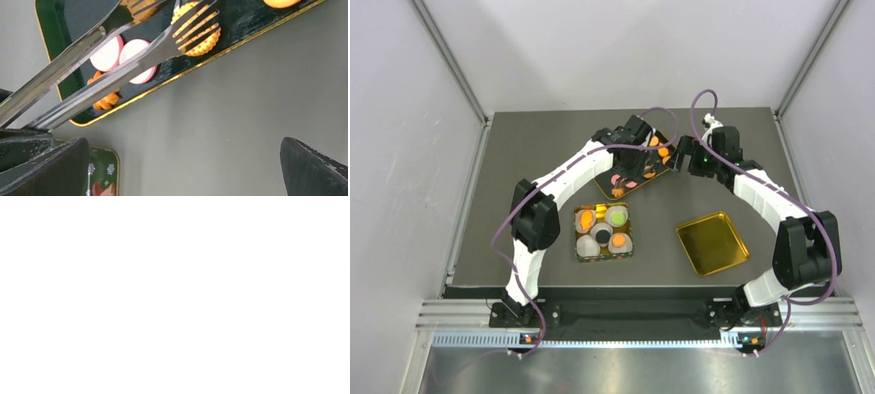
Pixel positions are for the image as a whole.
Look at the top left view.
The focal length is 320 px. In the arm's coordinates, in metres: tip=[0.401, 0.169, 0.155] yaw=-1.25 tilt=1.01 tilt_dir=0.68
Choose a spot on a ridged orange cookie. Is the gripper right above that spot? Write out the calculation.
Ridged orange cookie: at (204, 39)
Where the gripper would land: (266, 131)
Gap right in the image ≈ -0.041 m
Gap up in the image ≈ 0.075 m
Image right, in the arm's axes = (cos(yaw), sin(yaw)) = (cos(-1.25), sin(-1.25)) = (0.315, -0.949)
Image up, in the arm's axes = (-sin(yaw), cos(yaw)) = (0.949, 0.315)
Move = gap right · image right + gap up · image up = -0.041 · (0.315, -0.949) + 0.075 · (0.949, 0.315) = (0.058, 0.063) m
New position = tip + move = (0.401, 0.169) + (0.058, 0.063) = (0.459, 0.232) m
Length of the move = √(0.058² + 0.063²) = 0.086 m
Lined up (within 0.02 m)? 0.086 ≥ 0.02, so no
